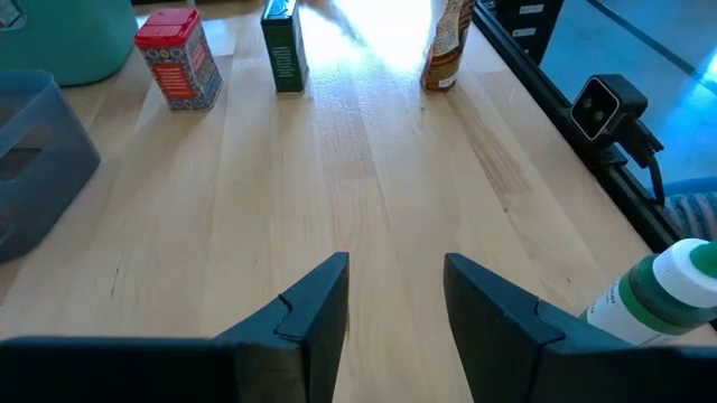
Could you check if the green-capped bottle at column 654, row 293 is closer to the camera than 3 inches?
Nope

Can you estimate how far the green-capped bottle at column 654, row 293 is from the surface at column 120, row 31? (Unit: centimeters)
It comes to 56.3 centimeters.

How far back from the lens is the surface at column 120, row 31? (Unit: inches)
I'd say 17.1 inches.

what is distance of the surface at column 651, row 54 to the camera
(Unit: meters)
The depth is 1.958 meters.

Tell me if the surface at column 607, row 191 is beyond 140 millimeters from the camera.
Yep

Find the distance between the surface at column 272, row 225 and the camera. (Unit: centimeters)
Approximately 29.1 centimeters.

